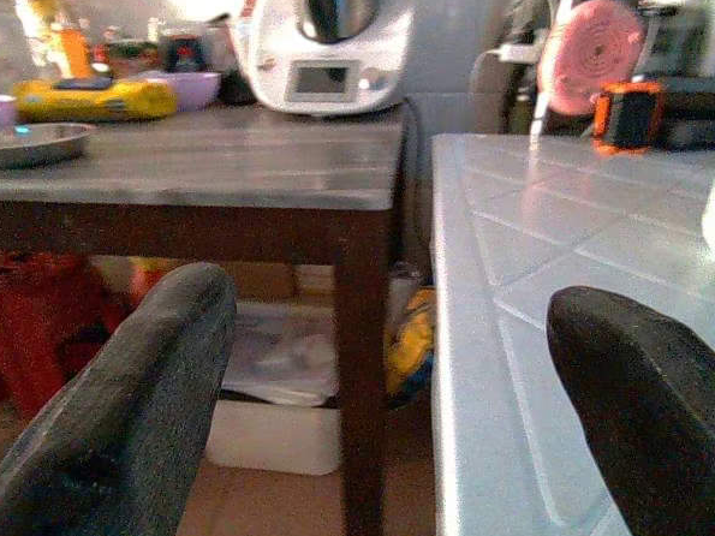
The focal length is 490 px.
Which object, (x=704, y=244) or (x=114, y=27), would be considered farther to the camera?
(x=114, y=27)

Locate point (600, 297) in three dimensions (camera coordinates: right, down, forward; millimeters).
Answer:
(46, 6, 91)

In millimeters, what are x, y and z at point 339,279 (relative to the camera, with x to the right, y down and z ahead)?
(-20, 12, 547)

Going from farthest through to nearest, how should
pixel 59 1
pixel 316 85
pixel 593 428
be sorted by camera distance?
pixel 59 1
pixel 316 85
pixel 593 428

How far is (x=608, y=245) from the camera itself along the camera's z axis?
35.5cm

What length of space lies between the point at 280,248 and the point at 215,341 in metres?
0.45

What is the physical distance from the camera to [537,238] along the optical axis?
370 millimetres

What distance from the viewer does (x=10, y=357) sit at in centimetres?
84.7

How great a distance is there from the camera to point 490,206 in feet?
1.46

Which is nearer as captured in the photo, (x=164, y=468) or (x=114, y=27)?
(x=164, y=468)

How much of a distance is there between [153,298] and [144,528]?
0.04 meters

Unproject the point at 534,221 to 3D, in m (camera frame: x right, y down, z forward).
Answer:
(0.148, -0.039, 0.403)

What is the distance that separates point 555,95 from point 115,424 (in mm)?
737

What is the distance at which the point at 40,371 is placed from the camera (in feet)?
2.84

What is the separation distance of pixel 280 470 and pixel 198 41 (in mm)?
935

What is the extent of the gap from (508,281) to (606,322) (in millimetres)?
230

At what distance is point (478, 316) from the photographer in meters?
0.27

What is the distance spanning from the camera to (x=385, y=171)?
54.9cm

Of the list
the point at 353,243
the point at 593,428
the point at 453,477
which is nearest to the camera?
the point at 593,428

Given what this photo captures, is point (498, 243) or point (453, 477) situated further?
point (498, 243)

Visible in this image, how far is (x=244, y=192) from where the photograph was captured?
49.1 cm

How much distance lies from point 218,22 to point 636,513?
1.14 m

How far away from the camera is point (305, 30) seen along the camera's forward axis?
85.2 cm
